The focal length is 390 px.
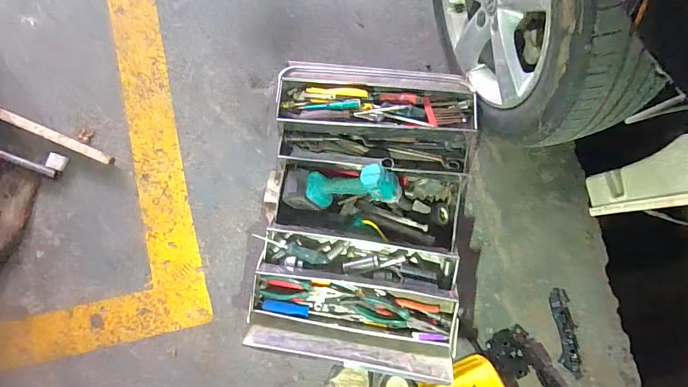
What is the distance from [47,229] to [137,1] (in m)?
0.663

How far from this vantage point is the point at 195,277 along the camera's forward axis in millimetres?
992

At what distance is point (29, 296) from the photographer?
39.65 inches

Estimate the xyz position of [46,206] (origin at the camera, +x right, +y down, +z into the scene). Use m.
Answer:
(-0.790, 0.035, 1.031)

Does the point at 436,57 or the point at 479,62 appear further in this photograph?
the point at 436,57

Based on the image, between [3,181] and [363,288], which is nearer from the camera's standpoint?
[363,288]

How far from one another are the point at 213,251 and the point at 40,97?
0.645 metres

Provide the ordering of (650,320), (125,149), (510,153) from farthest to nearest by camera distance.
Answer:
(650,320)
(125,149)
(510,153)

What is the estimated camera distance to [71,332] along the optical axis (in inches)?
39.46

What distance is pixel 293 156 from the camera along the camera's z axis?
2.871 ft

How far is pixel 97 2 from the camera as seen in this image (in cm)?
112.4

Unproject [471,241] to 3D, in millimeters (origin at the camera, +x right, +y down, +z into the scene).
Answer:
(319, 119, 971)

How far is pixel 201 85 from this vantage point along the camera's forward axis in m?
1.049

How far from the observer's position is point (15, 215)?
1020mm

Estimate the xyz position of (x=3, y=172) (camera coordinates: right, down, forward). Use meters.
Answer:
(-0.892, -0.056, 1.017)

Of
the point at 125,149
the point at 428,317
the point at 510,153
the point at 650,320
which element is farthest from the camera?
the point at 650,320

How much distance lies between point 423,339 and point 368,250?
0.698 ft

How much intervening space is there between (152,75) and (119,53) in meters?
0.123

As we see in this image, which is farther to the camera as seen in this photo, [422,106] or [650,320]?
[650,320]

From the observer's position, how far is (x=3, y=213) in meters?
1.020

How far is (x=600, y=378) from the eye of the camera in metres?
0.902

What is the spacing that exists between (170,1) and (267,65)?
1.101ft

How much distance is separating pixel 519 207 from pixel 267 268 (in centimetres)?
63.0
